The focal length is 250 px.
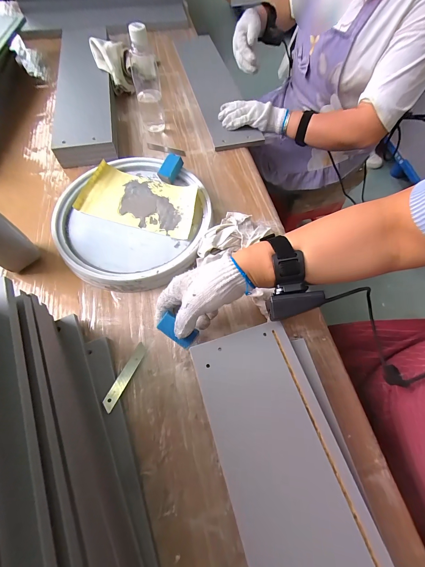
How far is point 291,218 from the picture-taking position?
40.09 inches

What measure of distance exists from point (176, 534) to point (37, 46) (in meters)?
1.334

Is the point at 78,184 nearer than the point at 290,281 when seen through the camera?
No

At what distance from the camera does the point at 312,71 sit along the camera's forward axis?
618mm

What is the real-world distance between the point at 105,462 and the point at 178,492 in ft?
0.343

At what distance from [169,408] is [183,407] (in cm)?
2.0

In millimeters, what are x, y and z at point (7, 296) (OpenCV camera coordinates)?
(-213, 13, 256)

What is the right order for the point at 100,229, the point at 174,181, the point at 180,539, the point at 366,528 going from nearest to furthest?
the point at 366,528, the point at 180,539, the point at 100,229, the point at 174,181

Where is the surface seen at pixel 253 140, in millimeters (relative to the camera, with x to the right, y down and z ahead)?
(103, -355, 614)

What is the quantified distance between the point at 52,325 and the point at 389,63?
2.566ft

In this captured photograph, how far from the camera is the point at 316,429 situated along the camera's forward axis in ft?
0.927

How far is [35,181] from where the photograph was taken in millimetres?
539

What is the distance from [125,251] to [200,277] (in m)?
0.210

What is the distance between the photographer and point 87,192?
498mm

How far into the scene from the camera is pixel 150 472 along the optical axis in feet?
1.067

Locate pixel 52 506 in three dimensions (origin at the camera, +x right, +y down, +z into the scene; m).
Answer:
(-0.127, 0.176, 0.195)

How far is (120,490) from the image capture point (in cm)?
29.6

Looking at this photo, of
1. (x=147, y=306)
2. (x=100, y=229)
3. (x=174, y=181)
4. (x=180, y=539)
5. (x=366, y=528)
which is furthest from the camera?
(x=174, y=181)

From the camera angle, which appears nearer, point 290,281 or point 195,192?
point 290,281

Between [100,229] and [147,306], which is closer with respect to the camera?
[147,306]

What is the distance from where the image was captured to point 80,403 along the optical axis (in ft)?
1.061

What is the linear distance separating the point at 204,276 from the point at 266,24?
83.4 centimetres

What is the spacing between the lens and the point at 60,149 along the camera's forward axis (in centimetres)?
53.2
